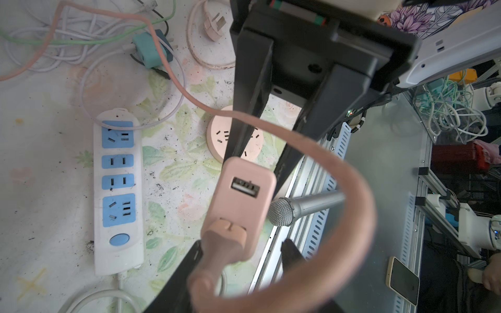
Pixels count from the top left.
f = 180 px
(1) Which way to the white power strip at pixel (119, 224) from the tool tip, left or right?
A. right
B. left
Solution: B
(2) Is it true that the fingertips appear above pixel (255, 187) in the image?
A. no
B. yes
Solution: A
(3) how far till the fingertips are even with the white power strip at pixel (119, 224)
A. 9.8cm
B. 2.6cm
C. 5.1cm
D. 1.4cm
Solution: A
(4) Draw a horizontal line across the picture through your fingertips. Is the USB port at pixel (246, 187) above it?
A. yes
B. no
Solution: A
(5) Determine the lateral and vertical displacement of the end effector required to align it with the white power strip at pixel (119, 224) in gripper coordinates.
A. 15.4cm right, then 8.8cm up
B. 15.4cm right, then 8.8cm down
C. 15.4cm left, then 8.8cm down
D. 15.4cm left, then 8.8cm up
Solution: C
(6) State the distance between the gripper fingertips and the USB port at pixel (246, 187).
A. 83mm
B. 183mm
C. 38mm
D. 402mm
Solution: C
